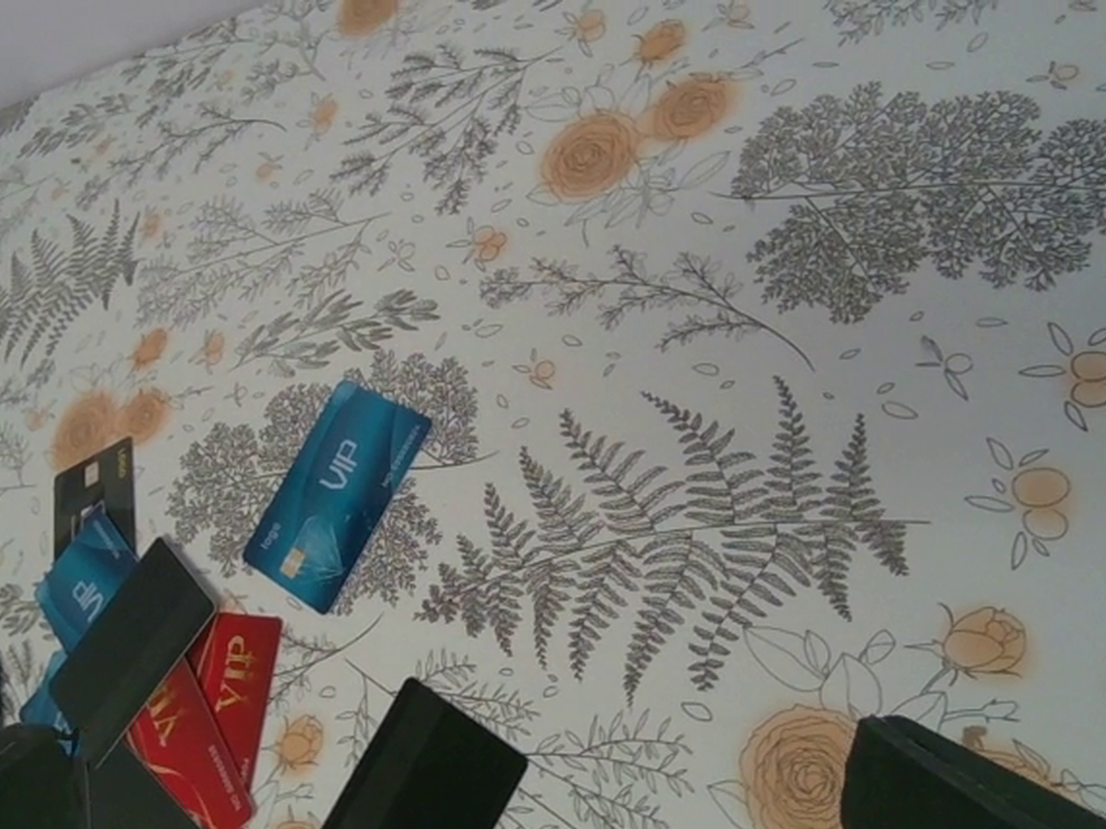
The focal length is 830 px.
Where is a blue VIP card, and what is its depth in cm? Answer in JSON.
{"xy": [364, 443], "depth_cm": 33.2}
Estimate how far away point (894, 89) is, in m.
0.28
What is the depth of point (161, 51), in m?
0.51
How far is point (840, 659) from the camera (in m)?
0.23
